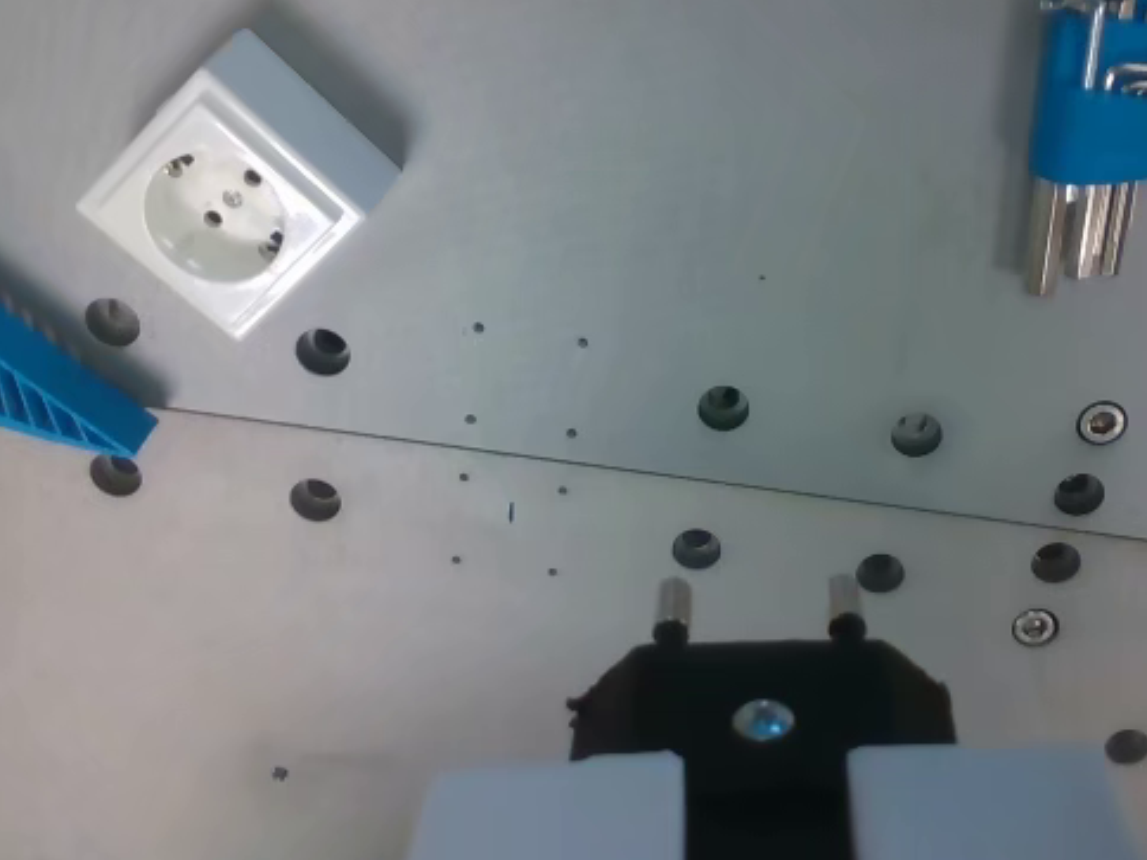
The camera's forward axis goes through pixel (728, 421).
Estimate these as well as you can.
Tell me the coordinates of the white socket in the camera's frame of reference, where the axes are x right, y down, z forward, in cm.
[-13.9, -6.8, 43.6]
